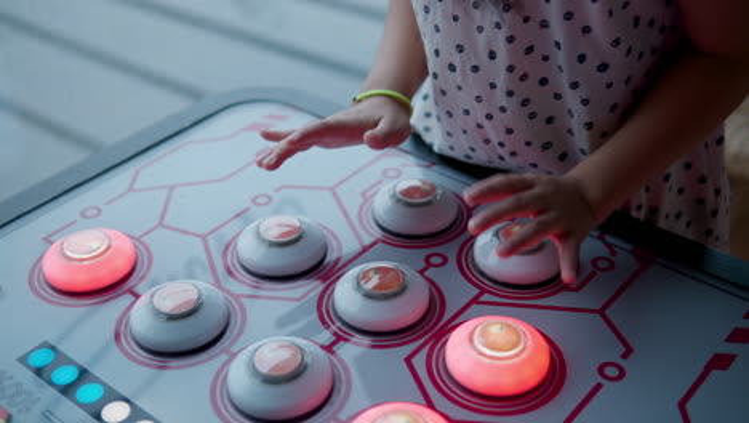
Which is the closer of the two, the yellow beaded bracelet at [388, 95] or the illuminated button light at [496, 356]?

the illuminated button light

What's the depth to the grey dome button at [178, 316], in meters?

0.994 m

What depth would a depth sensor at the camera report for point [746, 133], in meters?

1.371 m

Depth of point [431, 247] from the viewer, in meters?

1.088 m

What is the distance between the camera and point [559, 84], in meters?

1.155 m

